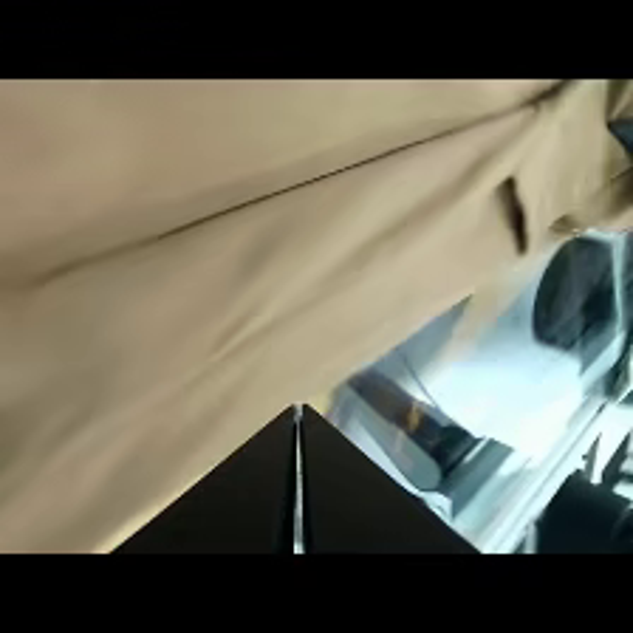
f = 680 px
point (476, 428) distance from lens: 61.0 cm.
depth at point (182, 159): 24.0 cm.
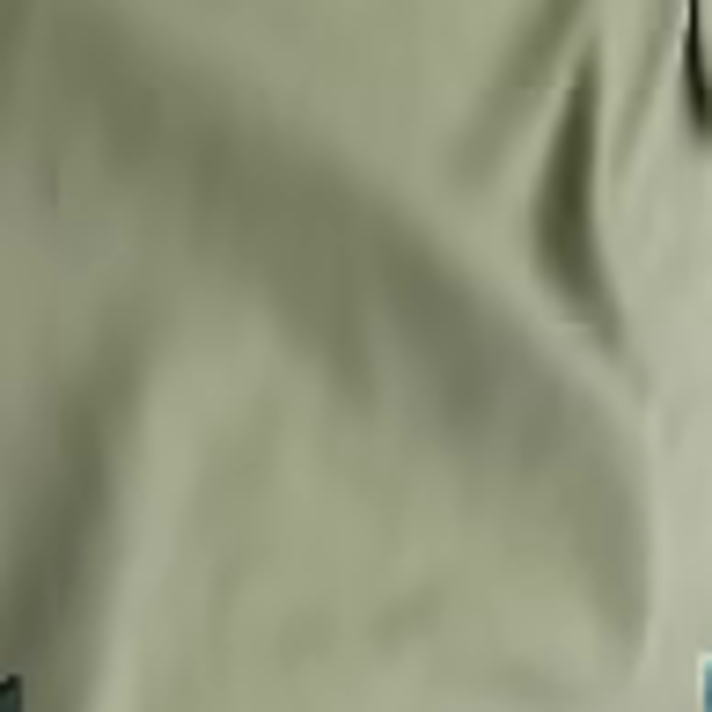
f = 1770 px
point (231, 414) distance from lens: 32.7 cm.
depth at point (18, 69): 26.8 cm.
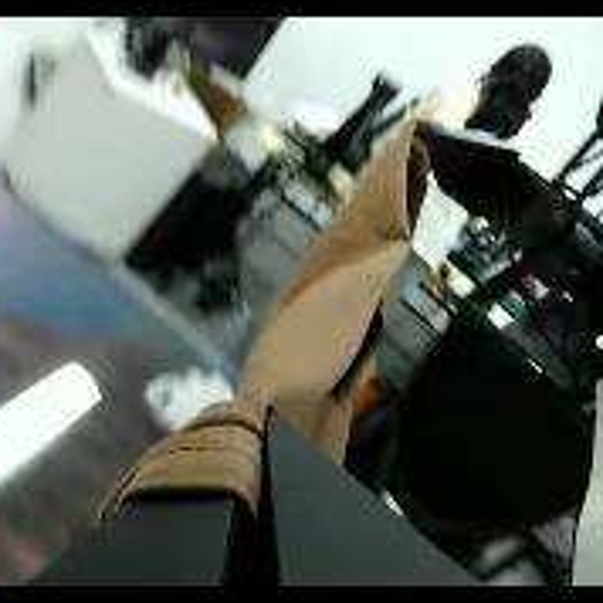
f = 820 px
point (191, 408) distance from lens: 117.2 cm.
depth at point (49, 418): 94.7 cm.
